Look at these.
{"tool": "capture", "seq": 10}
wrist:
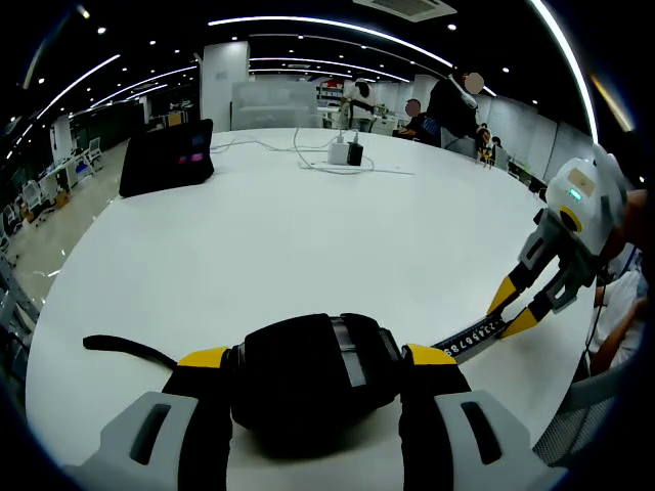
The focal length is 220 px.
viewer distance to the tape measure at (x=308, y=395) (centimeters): 6.4
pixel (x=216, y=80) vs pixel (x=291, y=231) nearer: pixel (x=291, y=231)
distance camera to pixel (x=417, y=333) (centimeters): 17.2
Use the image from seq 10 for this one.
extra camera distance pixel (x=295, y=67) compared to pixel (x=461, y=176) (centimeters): 394.8
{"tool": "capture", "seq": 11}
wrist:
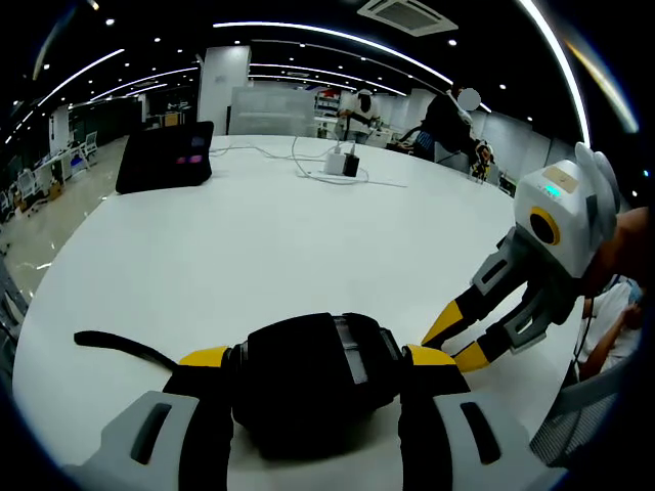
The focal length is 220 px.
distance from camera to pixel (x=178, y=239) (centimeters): 23.3
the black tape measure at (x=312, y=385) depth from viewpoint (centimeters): 6.9
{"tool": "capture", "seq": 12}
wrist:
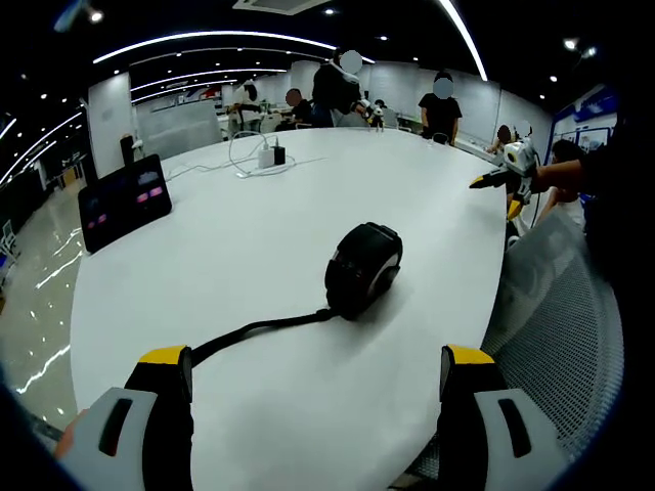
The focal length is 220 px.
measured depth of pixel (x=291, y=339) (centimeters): 19.6
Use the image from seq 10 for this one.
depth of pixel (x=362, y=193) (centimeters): 38.2
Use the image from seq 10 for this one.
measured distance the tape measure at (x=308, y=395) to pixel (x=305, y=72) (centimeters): 702.4
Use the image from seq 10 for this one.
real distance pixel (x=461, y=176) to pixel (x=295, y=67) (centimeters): 649.8
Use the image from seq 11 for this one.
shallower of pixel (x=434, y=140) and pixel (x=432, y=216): pixel (x=432, y=216)
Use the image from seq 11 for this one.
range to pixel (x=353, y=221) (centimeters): 34.0
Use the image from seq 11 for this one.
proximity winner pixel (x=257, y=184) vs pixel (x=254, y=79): pixel (x=257, y=184)
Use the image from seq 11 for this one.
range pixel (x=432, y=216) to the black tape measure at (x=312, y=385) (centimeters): 45.0
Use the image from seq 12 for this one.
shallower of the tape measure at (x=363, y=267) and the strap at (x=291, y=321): tape measure
